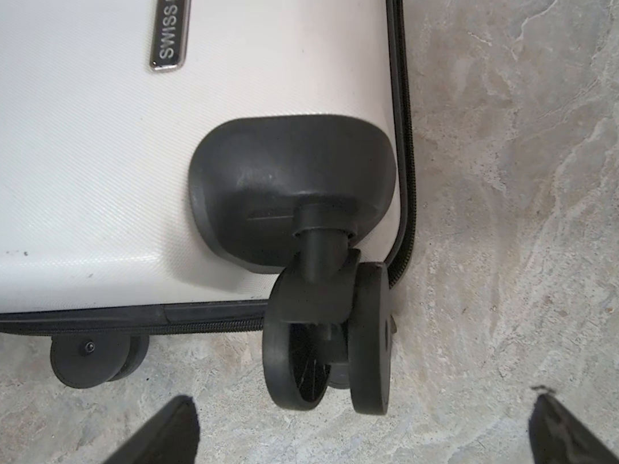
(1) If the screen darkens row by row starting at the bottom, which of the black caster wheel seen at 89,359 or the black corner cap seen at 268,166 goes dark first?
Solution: the black caster wheel
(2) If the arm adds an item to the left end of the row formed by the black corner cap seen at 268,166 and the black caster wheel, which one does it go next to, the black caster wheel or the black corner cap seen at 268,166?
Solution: the black caster wheel
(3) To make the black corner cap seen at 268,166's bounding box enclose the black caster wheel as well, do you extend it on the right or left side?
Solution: left
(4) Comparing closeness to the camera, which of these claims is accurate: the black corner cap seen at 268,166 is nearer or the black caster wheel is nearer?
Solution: the black corner cap is nearer
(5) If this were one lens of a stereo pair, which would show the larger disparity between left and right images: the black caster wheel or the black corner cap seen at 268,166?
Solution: the black corner cap
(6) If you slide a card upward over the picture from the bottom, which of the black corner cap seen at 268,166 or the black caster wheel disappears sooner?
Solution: the black caster wheel
